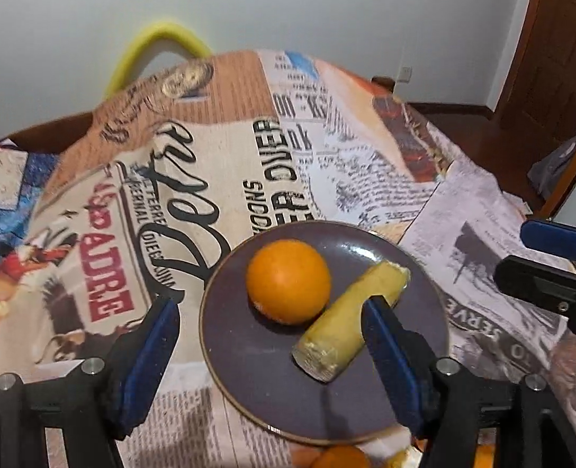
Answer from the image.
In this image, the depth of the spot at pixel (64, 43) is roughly 920 mm.
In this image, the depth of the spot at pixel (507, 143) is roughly 1762 mm.
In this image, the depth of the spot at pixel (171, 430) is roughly 178 mm.
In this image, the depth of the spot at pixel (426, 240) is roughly 316 mm.
